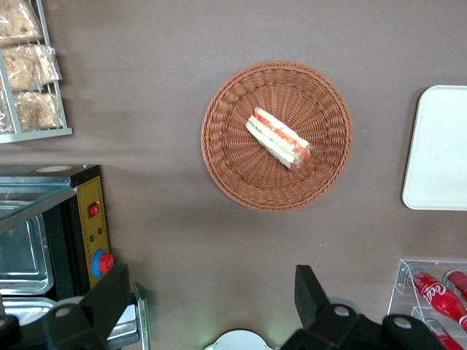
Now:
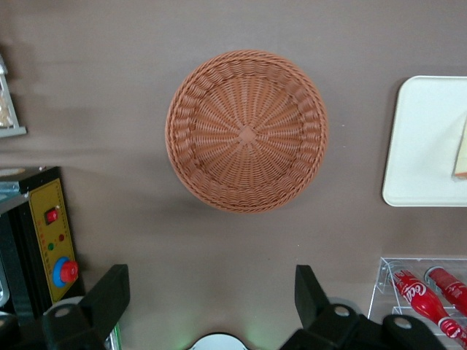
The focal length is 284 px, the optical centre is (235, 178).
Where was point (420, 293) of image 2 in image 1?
[440, 293]
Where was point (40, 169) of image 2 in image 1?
[84, 167]
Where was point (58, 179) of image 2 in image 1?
[98, 177]
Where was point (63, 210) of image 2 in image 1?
[102, 205]
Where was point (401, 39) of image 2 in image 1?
[422, 52]
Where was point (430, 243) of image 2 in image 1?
[448, 247]
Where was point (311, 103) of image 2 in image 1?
[337, 110]
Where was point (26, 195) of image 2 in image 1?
[75, 189]
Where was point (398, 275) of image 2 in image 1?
[417, 276]
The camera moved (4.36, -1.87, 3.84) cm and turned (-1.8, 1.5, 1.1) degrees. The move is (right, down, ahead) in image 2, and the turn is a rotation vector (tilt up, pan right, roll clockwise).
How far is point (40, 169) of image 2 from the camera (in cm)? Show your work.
In image 1: (84, 167)
Lens distortion: small
With the camera's turn undone = (84, 167) rotated by (1.8, -1.5, -1.1) degrees = (74, 161)
Shift in x = 74 - 40 = 34 px
Pixels from centre = 74 - 235 = -161 px
Depth = (focal length * move right - pixels from centre * move ahead) / shift = (284 * 4.36 - (-161) * 3.84) / 34 = (1238.24 - (-618.24)) / 34 = 1856.48 / 34 = 54.6 cm
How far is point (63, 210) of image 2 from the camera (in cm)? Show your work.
In image 1: (102, 205)
Lens distortion: small
With the camera's turn undone = (102, 205) rotated by (1.8, -1.5, -1.1) degrees = (94, 199)
Shift in x = 94 - 63 = 31 px
Pixels from centre = 94 - 235 = -141 px
Depth = (focal length * move right - pixels from centre * move ahead) / shift = (284 * 4.36 - (-141) * 3.84) / 31 = (1238.24 - (-541.44)) / 31 = 1779.68 / 31 = 57.4 cm
